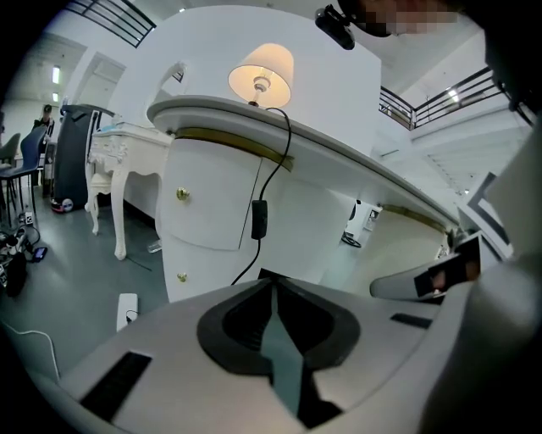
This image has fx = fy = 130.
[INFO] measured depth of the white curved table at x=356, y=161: 21 centimetres
